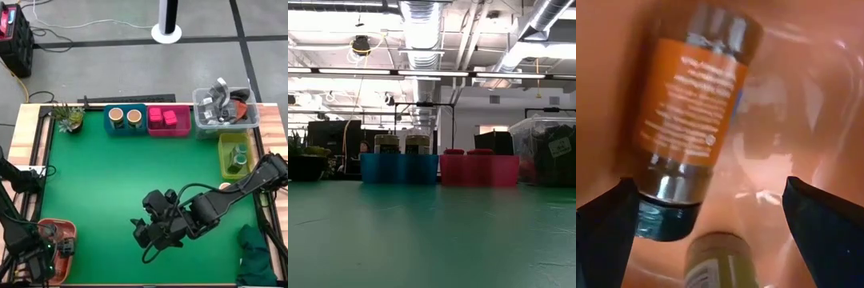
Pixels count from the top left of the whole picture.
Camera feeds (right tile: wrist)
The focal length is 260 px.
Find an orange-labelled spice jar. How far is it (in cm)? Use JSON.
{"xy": [688, 120], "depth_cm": 10.9}
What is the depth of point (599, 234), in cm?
6.8
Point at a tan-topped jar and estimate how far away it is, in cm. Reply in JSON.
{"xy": [718, 260], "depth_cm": 14.6}
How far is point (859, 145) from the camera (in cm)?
13.7
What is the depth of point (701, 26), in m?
0.101
